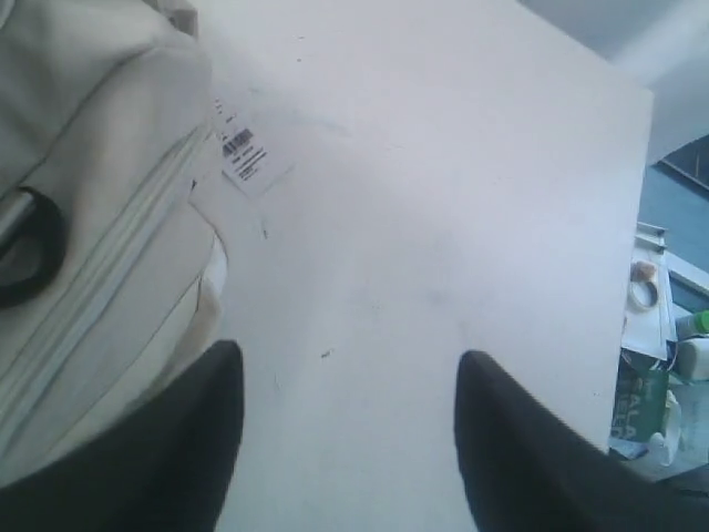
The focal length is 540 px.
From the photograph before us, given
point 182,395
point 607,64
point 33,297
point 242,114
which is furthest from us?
point 607,64

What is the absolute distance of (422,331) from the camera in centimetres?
44.1

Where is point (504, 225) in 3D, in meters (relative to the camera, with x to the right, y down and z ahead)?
(0.139, -0.015, 0.502)

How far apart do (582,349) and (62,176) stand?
436mm

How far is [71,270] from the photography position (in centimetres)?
19.7

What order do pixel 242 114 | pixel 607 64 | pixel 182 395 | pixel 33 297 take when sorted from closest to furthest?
pixel 182 395 → pixel 33 297 → pixel 242 114 → pixel 607 64

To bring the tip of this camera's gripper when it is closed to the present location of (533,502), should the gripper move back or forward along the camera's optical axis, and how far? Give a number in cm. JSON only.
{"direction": "back", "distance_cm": 4.3}

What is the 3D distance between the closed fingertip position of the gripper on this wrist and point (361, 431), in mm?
298

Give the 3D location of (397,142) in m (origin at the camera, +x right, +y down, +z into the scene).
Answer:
(0.039, -0.089, 0.489)

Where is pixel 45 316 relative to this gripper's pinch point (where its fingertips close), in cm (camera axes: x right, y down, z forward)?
(-10.6, -0.6, 7.1)

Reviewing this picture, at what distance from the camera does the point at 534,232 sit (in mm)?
511

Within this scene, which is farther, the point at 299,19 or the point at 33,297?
the point at 299,19

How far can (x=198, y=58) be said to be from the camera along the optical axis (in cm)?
25.9

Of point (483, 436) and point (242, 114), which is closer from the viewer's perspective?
point (483, 436)

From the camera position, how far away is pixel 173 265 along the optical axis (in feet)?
1.090

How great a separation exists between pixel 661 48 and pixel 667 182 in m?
1.128

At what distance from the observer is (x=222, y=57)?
454 millimetres

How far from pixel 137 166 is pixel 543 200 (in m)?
0.410

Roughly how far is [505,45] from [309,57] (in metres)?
0.220

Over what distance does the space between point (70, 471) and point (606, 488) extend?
0.068 metres

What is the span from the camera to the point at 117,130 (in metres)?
0.212

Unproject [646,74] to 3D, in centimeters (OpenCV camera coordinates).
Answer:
(35.8, -20.4, 67.3)

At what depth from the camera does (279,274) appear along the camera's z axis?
41.4 cm

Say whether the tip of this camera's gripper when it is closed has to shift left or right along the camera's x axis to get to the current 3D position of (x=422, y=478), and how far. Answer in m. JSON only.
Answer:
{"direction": "right", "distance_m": 0.051}

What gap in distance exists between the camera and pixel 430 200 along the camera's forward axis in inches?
19.01

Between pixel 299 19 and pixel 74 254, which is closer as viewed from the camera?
pixel 74 254

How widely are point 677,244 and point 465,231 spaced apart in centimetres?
133.5
